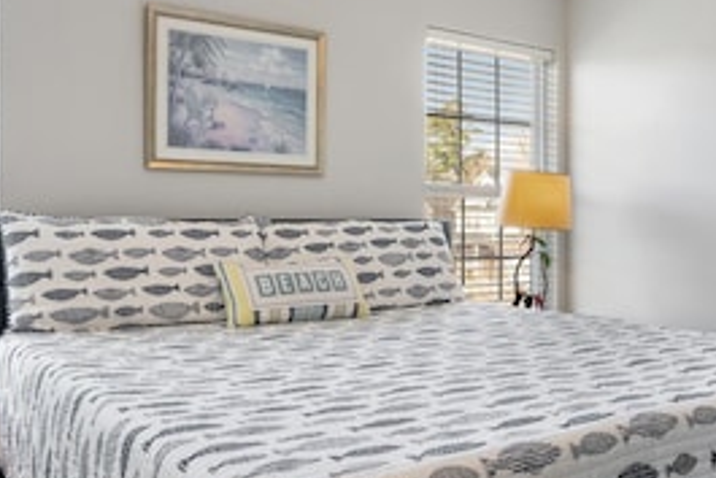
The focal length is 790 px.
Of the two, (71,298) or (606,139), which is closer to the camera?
(71,298)

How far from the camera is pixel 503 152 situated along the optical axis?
4.62 m

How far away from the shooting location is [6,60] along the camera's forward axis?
3.07 meters

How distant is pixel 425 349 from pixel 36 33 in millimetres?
1957

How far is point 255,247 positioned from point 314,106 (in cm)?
88

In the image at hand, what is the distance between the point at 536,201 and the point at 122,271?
2103mm

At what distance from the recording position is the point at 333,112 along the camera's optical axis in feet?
12.7

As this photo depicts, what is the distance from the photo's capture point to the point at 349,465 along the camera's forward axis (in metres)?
1.19

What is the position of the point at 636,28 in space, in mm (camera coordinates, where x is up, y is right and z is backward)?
(1171, 1555, -4284)

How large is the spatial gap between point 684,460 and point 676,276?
111 inches

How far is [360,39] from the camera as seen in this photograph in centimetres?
394

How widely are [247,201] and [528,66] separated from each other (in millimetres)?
2048

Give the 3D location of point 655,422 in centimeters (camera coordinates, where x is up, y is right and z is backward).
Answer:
(-34, 56, -144)

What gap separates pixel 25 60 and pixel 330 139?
136 centimetres

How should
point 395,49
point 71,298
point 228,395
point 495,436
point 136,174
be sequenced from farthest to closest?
point 395,49, point 136,174, point 71,298, point 228,395, point 495,436

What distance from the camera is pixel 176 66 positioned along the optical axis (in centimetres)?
342

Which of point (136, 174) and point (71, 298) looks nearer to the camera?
point (71, 298)

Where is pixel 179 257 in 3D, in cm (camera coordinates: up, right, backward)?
(-7, -66, -304)

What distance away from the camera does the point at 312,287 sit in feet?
10.1

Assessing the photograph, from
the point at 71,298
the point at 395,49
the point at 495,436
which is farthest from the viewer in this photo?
the point at 395,49

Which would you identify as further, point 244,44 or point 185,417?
point 244,44

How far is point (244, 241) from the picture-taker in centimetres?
322

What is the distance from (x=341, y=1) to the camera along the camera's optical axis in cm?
387
